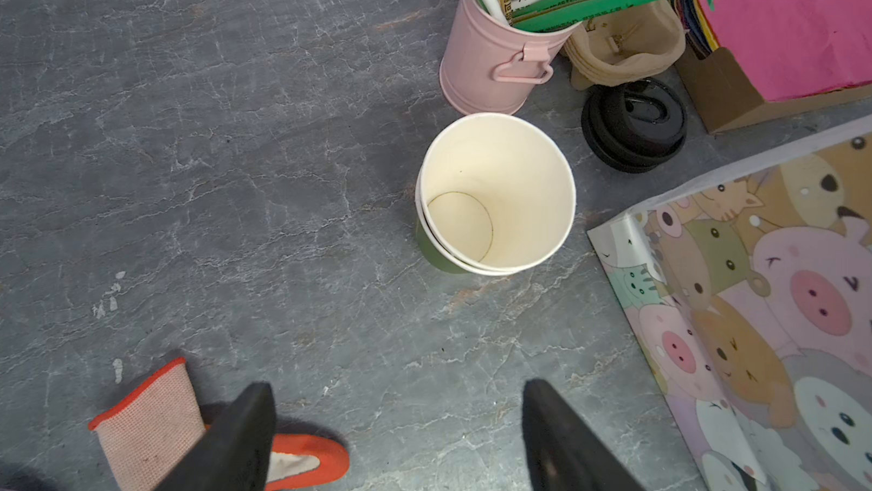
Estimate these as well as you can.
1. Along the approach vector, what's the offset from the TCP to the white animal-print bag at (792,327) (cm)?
7.0 centimetres
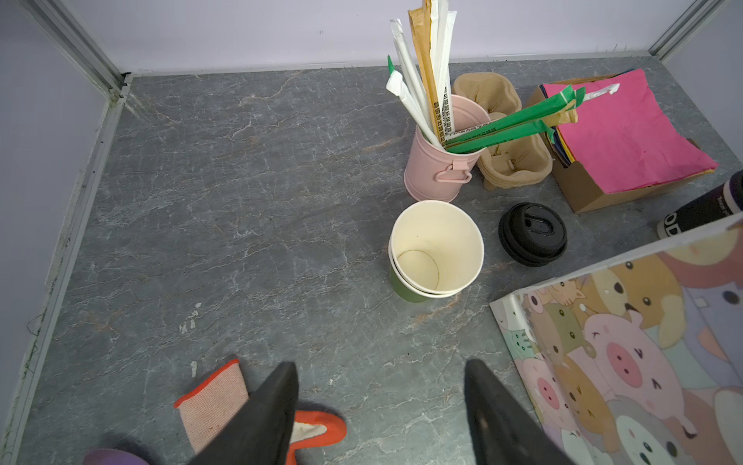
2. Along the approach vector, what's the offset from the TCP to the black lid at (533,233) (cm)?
25.6 centimetres
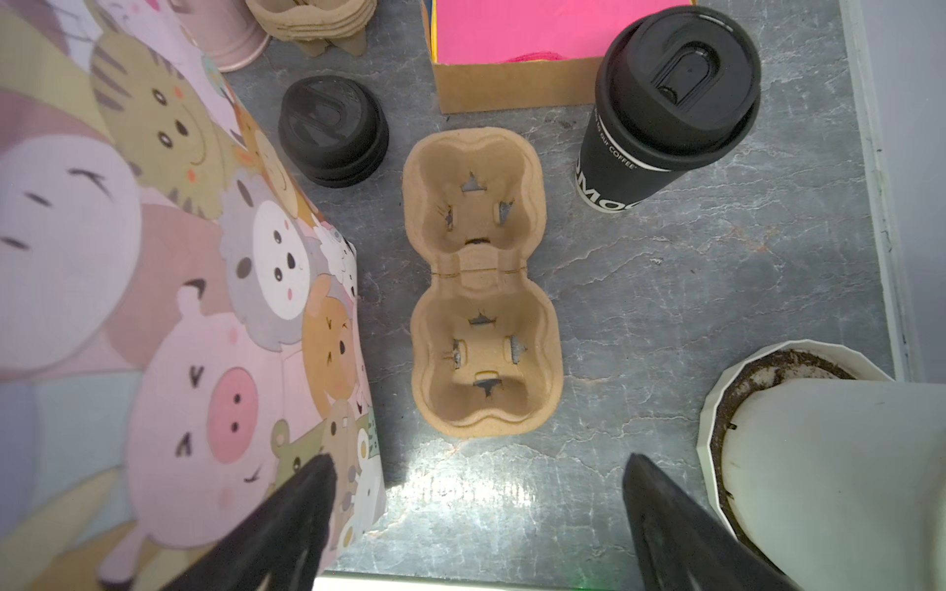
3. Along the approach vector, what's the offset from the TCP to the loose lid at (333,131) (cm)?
23.7 centimetres
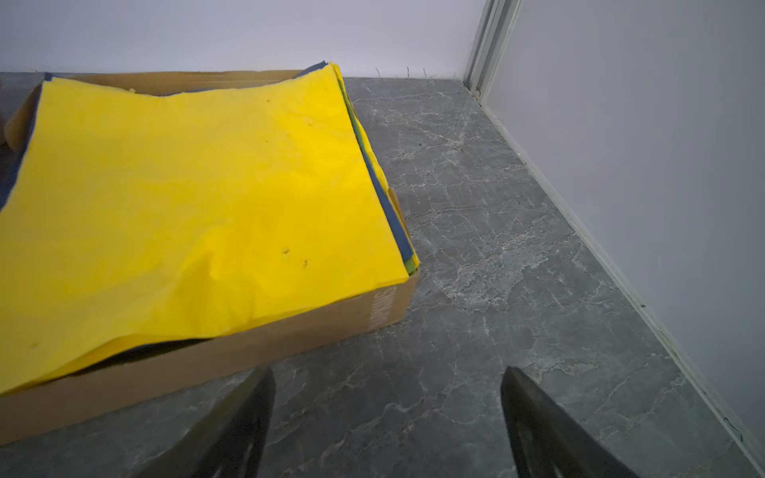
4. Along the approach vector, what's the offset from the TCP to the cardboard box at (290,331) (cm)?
3.0 centimetres
